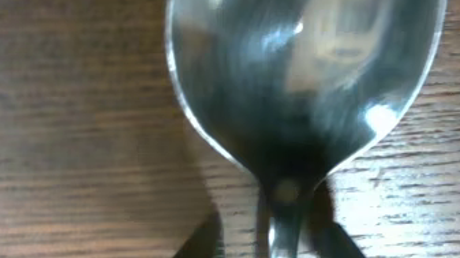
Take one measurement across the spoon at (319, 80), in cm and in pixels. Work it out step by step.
Actual size ~ 4.5 cm
Edge pixels: (172, 80), (423, 80)
Size in pixels = 423 - 172 = 251 px
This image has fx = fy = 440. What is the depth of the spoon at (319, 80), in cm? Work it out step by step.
Distance = focal length * actual size / size in pixels = 440 * 4.5 / 251 = 7.9 cm
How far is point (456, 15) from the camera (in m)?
0.077
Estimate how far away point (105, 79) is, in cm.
8.0
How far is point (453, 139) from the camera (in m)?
0.088
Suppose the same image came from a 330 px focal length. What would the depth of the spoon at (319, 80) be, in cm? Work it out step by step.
Distance = focal length * actual size / size in pixels = 330 * 4.5 / 251 = 5.9 cm
